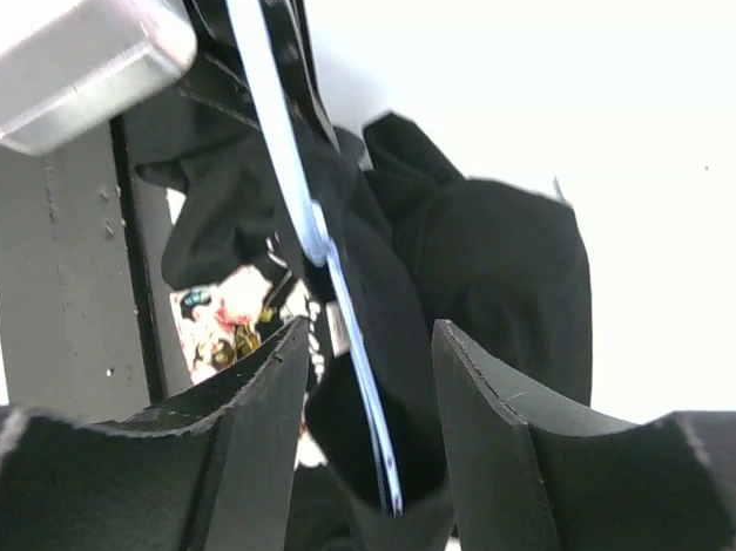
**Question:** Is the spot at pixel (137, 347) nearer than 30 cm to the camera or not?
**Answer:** No.

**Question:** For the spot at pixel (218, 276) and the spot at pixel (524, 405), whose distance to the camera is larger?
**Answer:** I'd go with the spot at pixel (218, 276).

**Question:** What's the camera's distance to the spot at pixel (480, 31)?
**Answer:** Somewhere near 40 cm.

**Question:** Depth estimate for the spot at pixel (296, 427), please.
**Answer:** I'd estimate 13 cm.

